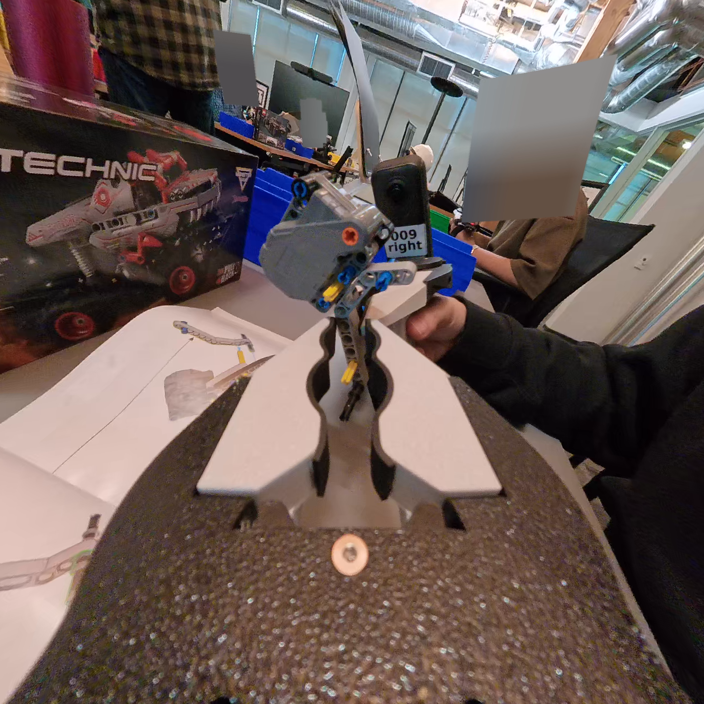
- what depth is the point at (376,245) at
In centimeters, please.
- Around 12.5 cm.
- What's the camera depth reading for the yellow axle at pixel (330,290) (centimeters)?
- Around 13.0 cm.
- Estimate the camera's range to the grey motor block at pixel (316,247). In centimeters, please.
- Around 12.3 cm.
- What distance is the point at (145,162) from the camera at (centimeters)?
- Around 19.9 cm.
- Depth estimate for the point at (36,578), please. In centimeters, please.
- Around 9.9 cm.
